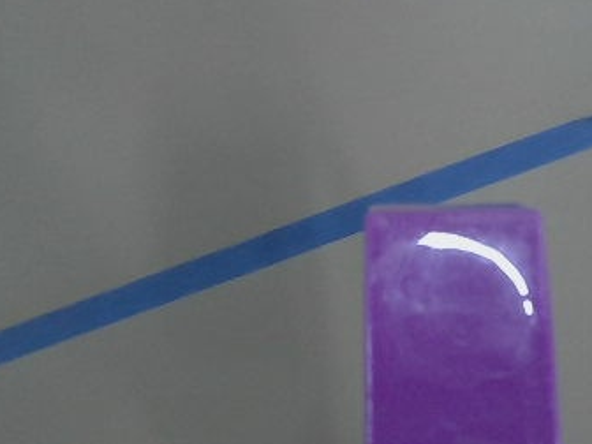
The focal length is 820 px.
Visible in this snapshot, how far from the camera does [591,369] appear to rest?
237 mm

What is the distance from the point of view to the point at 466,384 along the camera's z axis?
0.136m

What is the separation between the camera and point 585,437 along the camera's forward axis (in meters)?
0.237

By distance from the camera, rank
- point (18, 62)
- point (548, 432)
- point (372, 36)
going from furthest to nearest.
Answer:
point (18, 62) > point (372, 36) > point (548, 432)

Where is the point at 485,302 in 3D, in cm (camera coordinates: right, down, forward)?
(3.2, 1.4, 13.8)

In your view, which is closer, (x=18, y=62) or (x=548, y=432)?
(x=548, y=432)

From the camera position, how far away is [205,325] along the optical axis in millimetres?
260

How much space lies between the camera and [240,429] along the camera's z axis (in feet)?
0.841

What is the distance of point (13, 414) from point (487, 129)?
0.171 m

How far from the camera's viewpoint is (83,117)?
0.897ft

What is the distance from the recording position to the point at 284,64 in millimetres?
262

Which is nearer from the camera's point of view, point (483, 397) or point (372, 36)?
point (483, 397)

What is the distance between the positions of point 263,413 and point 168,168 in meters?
0.082

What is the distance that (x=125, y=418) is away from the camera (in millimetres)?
263

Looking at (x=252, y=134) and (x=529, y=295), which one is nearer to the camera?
(x=529, y=295)

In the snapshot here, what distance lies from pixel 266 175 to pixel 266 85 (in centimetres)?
2.9

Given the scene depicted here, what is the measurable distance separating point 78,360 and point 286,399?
66mm

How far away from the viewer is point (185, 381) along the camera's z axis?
0.854ft

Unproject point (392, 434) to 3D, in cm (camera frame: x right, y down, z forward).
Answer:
(1.6, 3.5, 13.7)

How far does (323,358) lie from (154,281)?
0.190 feet

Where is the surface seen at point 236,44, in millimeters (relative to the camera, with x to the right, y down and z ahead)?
(-19, -57, 265)

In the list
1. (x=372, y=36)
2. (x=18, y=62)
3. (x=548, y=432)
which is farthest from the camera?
(x=18, y=62)
